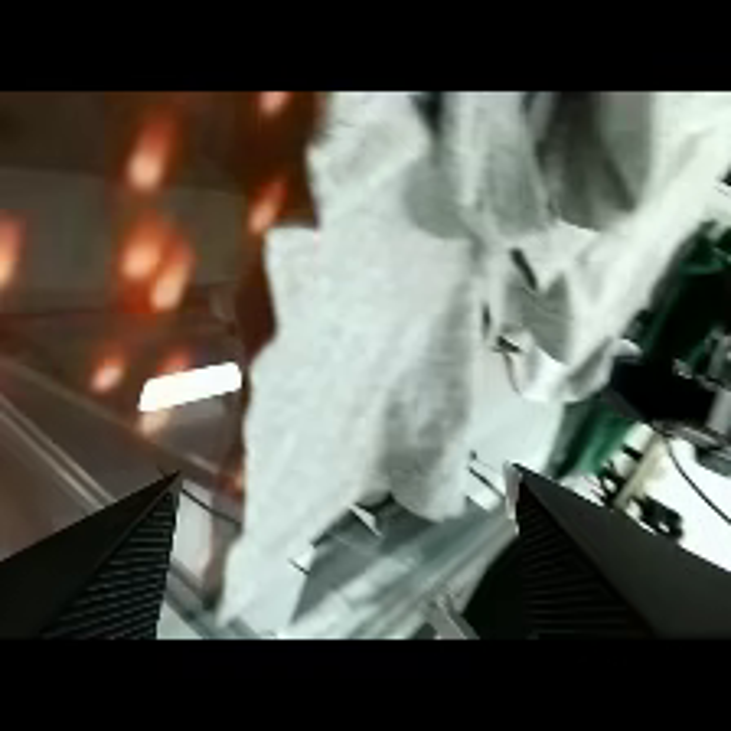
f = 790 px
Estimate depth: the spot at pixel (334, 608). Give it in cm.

48.8 cm or so.

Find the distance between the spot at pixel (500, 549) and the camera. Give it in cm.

Depth: 76.8 cm.

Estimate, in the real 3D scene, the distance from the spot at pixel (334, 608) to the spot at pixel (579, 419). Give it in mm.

About 478 mm, straight-line.

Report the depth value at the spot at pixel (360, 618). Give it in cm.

Looks like 55.3 cm.

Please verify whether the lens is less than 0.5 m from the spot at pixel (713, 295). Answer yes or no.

no

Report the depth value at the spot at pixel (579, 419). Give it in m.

0.871 m from the camera.

